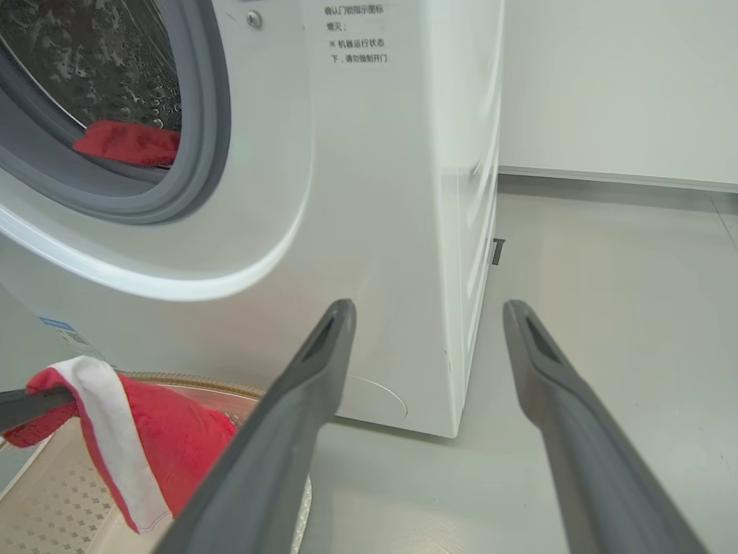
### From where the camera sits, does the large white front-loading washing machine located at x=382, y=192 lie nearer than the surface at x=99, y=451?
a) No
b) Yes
b

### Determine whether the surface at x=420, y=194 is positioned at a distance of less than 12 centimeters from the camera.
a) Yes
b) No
b

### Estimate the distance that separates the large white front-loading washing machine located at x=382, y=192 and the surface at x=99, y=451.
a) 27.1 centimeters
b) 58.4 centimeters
a

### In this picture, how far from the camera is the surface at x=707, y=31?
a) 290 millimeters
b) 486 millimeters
b

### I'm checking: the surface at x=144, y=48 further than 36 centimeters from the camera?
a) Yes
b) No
a

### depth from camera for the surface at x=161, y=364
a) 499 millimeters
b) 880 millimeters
a

